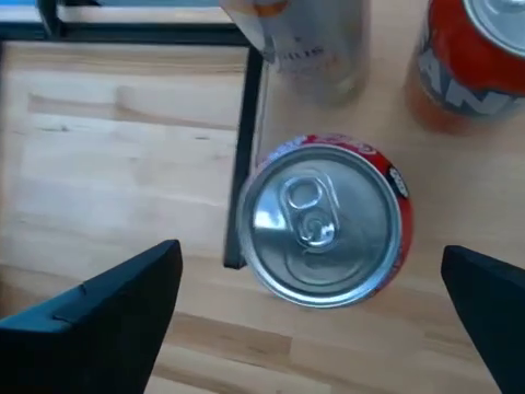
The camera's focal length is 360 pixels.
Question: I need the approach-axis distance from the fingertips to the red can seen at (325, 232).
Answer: roughly 0.4 inches

